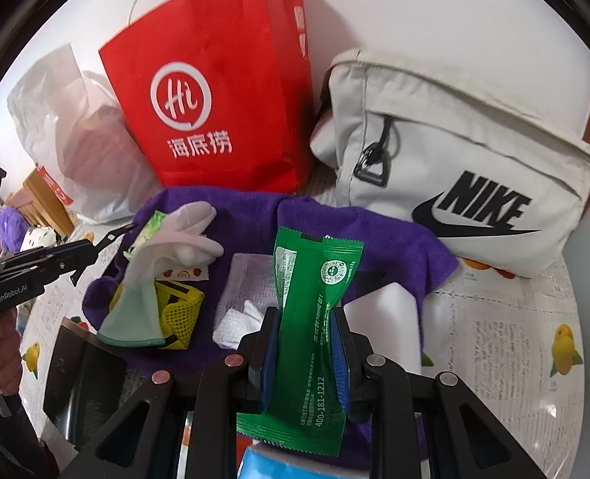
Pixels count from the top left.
> Could you estimate how far the point at (189, 230) is from the camera (mm)? Use a full sentence.
The distance from the camera to the point at (189, 230) is 230 millimetres.
> depth check: the point at (148, 157) beyond the point at (332, 133)? Yes or no?
yes
> The point at (368, 72) and the point at (106, 171): which one is nearer to the camera? Use a full sentence.
Of the point at (106, 171) and the point at (368, 72), the one nearer the lens is the point at (368, 72).
